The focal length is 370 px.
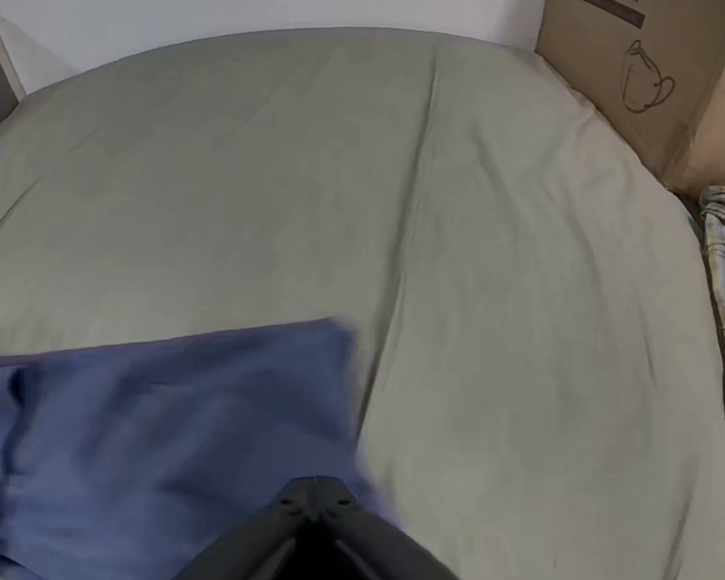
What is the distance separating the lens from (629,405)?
0.213m

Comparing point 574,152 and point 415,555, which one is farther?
point 574,152

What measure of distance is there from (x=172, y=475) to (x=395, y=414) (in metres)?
0.132

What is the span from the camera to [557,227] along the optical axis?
318mm

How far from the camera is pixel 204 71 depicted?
55.0 cm

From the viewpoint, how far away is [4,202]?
0.333m

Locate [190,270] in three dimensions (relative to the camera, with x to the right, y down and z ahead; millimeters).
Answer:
(-132, -18, 262)

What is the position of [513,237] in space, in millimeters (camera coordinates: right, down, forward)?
(132, -47, 303)

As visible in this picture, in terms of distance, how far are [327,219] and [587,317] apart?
0.738 feet

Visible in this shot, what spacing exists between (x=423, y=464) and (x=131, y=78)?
841mm

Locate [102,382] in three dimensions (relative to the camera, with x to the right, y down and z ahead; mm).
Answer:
(-173, 58, 196)

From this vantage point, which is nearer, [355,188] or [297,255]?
[297,255]

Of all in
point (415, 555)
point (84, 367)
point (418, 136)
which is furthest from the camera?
point (418, 136)

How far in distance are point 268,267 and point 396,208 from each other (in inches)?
4.84

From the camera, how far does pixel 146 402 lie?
191mm

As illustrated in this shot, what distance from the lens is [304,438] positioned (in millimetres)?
186

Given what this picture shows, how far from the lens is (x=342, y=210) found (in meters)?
0.309

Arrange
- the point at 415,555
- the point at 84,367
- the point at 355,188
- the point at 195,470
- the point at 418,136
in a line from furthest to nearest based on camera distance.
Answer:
the point at 418,136 → the point at 355,188 → the point at 84,367 → the point at 195,470 → the point at 415,555

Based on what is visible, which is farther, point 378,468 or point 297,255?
point 297,255

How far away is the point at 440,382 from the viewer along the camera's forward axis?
8.58 inches

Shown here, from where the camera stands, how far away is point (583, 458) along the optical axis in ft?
0.624

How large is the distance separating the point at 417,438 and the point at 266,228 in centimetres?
19.9

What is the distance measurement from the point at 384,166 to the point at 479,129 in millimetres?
163
